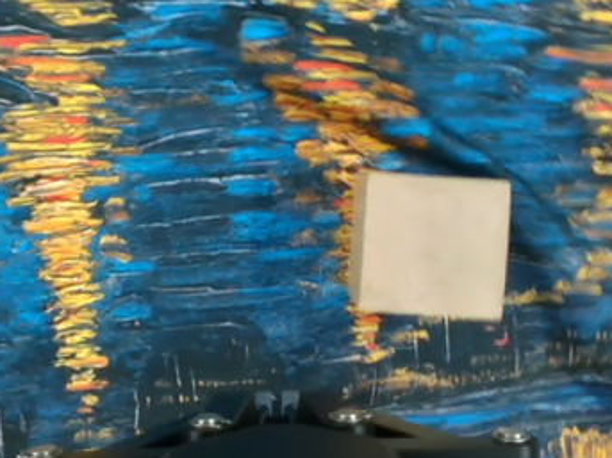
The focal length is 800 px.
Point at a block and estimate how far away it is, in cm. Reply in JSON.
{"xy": [429, 218], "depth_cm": 33.5}
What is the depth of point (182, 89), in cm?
39.3
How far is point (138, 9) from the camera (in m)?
0.389
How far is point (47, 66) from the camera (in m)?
0.392
